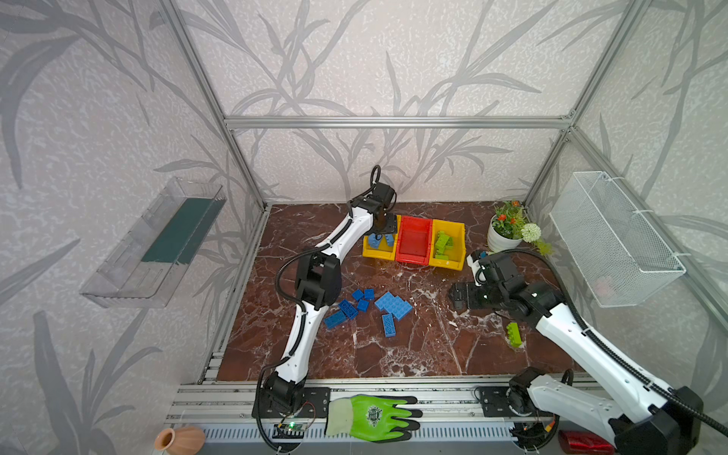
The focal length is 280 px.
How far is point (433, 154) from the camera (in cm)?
109.4
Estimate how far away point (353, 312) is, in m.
0.897
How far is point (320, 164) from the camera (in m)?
1.117
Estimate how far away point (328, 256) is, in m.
0.614
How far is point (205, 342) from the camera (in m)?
0.895
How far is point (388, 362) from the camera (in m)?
0.819
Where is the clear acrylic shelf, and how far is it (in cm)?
(141, 271), 64.8 cm
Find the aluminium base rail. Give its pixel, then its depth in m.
(212, 402), 0.761 m
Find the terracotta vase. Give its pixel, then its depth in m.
(178, 440), 0.614 m
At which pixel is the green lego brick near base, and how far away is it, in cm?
(513, 332), 84.6 cm
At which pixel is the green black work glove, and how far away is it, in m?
(378, 419), 0.710 m
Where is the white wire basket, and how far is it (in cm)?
(618, 268), 77.6 cm
